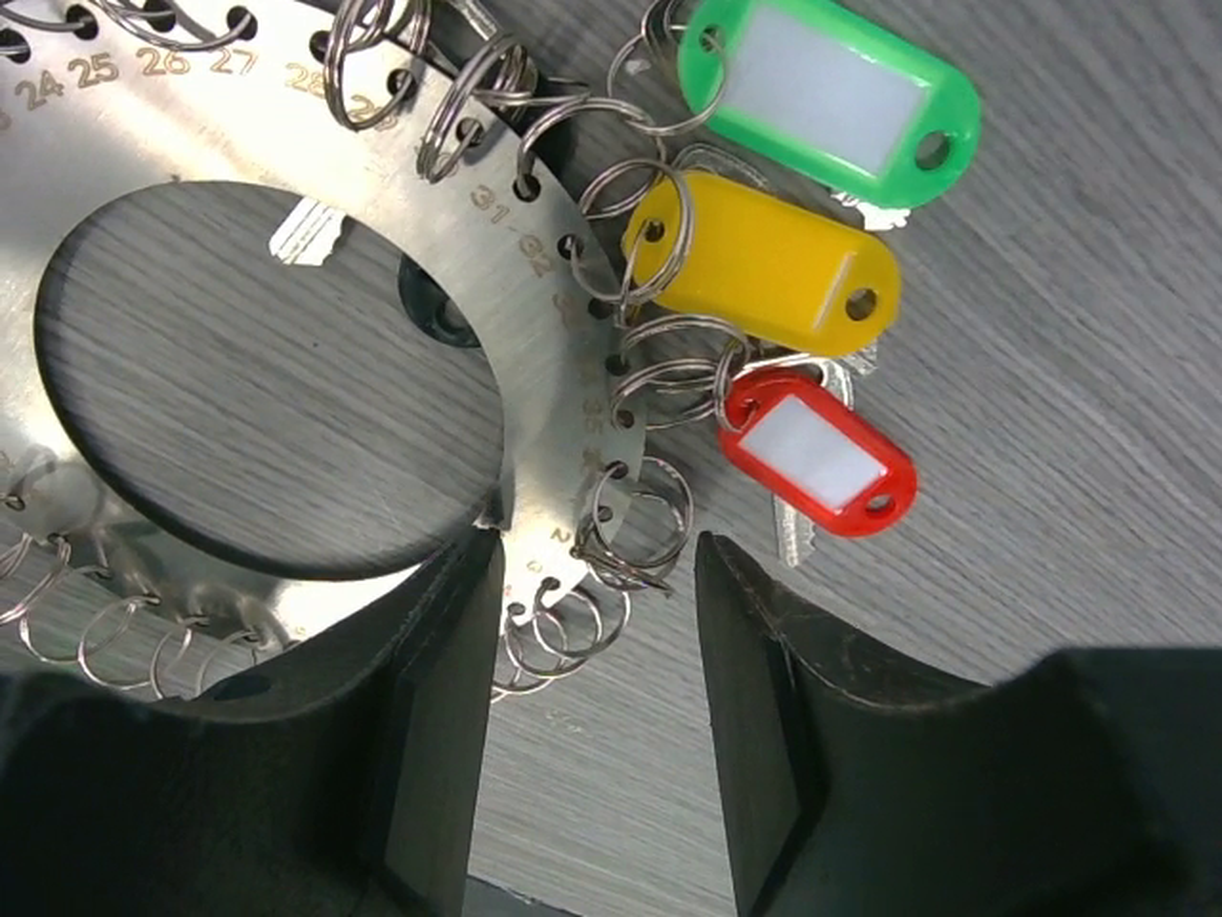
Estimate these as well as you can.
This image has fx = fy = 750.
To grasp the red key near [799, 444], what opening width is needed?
Approx. 22 millimetres

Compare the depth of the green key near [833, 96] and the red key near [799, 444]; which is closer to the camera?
The green key

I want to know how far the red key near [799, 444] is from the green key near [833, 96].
Approx. 61 millimetres

